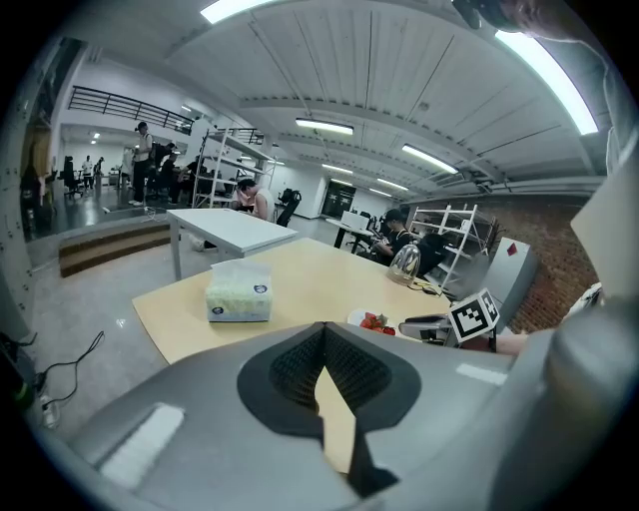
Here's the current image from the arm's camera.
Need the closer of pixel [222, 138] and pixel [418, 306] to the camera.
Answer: pixel [418, 306]
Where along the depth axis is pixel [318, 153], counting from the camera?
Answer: 4.49 metres
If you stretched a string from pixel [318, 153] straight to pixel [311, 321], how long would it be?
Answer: 5.37 metres
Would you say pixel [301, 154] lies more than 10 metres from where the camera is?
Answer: no
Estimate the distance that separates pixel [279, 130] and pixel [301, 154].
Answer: 1.17 metres
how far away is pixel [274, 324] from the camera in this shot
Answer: 0.30 metres
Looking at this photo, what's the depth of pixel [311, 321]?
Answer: 0.35 metres
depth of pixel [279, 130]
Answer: 3.62 metres
